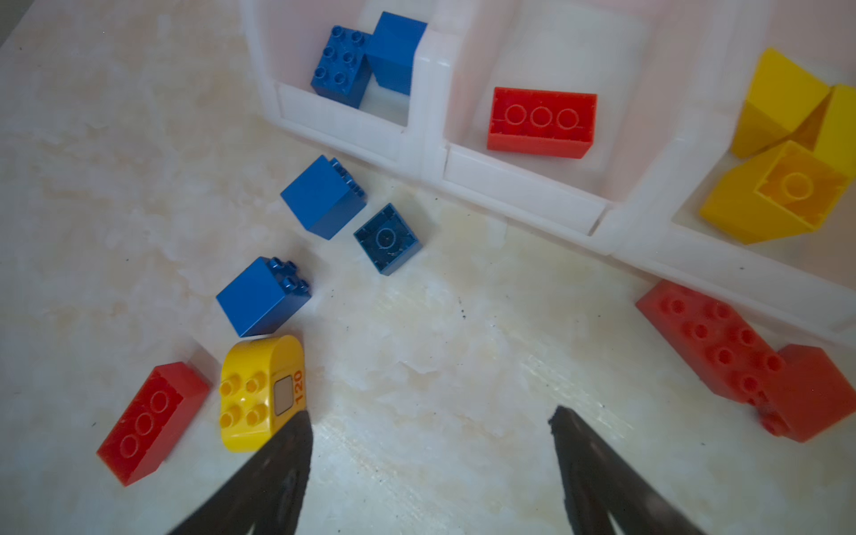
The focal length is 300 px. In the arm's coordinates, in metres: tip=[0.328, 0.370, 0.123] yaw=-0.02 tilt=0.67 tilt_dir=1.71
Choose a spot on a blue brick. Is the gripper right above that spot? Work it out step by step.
Blue brick: pixel (265, 294)
Spot straight below the gripper: (449, 376)
Offset right in the picture ~ -0.115 m
Offset up in the picture ~ 0.048 m
Picture right, in the arm's axes = (cos(yaw), sin(yaw)) = (cos(-0.02), sin(-0.02)) = (1.000, -0.020)
Picture up, in the arm's axes = (-sin(yaw), cos(yaw)) = (0.020, 1.000)
Move = offset right * picture right + offset up * picture up = -0.115 * (1.000, -0.020) + 0.048 * (0.020, 1.000) = (-0.114, 0.050) m
Target = tip + move = (0.328, 0.370) + (-0.114, 0.050) = (0.214, 0.420) m
Length of the move = sqrt((-0.114)**2 + 0.050**2) = 0.124 m
Lined up (within 0.02 m)? 0.124 >= 0.02, so no
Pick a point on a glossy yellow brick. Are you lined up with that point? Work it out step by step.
Glossy yellow brick: pixel (774, 199)
Spot straight below the gripper: (449, 376)
Offset right in the picture ~ 0.172 m
Offset up in the picture ~ 0.092 m
Picture right, in the arm's axes = (cos(yaw), sin(yaw)) = (cos(-0.02), sin(-0.02)) = (1.000, -0.020)
Picture up, in the arm's axes = (-sin(yaw), cos(yaw)) = (0.020, 1.000)
Move = offset right * picture right + offset up * picture up = 0.172 * (1.000, -0.020) + 0.092 * (0.020, 1.000) = (0.174, 0.089) m
Target = tip + move = (0.328, 0.370) + (0.174, 0.089) = (0.502, 0.459) m
Length of the move = sqrt(0.174**2 + 0.089**2) = 0.195 m
Lined up (within 0.02 m)? 0.195 >= 0.02, so no
